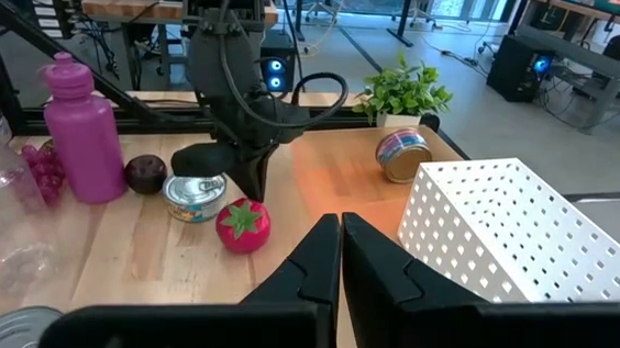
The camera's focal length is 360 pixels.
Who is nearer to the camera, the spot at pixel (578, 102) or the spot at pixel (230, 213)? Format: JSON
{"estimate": "spot at pixel (230, 213)"}
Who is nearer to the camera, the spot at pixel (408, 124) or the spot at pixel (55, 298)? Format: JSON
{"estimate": "spot at pixel (55, 298)"}
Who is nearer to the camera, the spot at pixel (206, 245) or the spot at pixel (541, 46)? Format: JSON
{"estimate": "spot at pixel (206, 245)"}
